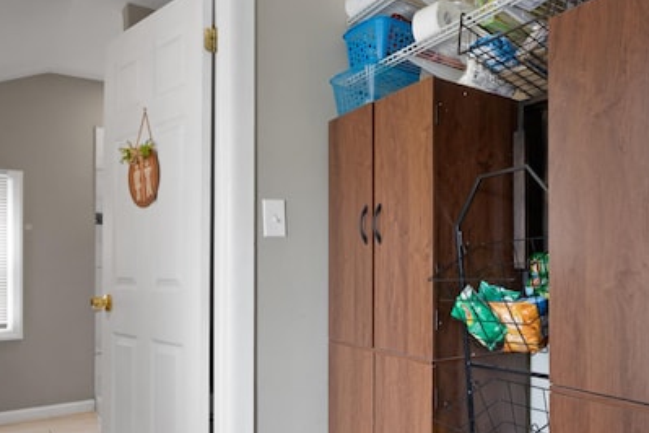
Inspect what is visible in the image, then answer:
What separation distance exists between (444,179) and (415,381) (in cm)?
59

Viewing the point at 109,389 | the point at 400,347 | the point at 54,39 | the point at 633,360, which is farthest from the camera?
the point at 54,39

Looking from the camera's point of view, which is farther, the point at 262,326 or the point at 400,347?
the point at 262,326

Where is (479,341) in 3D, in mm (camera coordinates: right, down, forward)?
(439, 353, 1517)

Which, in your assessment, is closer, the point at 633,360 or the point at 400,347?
the point at 633,360

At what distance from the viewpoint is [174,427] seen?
6.78 ft

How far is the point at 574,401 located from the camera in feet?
3.73

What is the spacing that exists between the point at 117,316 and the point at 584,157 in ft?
6.65

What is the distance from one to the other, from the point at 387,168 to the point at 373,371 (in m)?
0.66

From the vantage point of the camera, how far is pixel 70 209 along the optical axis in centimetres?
442

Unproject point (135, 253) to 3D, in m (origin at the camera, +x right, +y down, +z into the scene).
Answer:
(-0.76, 0.16, 2.34)

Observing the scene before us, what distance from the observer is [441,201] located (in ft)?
5.18

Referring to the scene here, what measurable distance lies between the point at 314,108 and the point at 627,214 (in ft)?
4.28

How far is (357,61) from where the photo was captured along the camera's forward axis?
2102mm

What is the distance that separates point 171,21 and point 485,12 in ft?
4.04

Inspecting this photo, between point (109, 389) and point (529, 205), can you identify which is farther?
point (109, 389)

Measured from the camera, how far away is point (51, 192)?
437cm

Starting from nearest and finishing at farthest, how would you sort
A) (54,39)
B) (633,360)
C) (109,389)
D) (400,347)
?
(633,360)
(400,347)
(109,389)
(54,39)

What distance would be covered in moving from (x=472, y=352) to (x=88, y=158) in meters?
3.74

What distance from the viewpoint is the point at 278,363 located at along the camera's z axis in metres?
1.97

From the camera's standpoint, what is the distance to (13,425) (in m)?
3.98

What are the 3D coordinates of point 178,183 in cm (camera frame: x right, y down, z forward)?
(-53, -12, 212)

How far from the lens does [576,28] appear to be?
121cm
